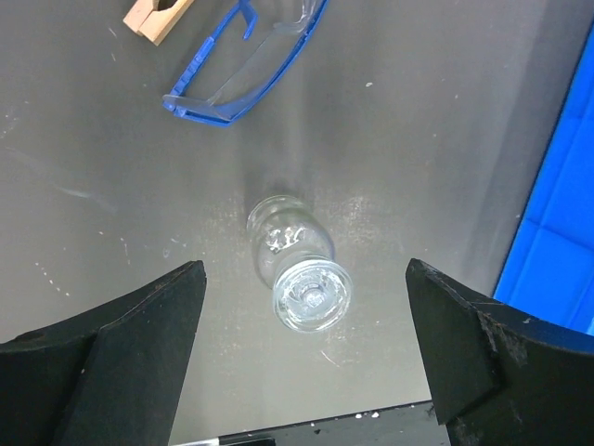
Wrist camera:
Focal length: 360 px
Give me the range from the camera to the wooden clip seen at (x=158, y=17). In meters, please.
0.174 m

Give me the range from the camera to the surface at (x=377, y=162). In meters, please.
0.245 m

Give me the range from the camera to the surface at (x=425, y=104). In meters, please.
0.237 m

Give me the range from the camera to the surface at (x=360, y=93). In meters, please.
0.225 m

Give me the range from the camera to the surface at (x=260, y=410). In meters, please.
0.307 m

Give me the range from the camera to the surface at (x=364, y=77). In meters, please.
0.221 m

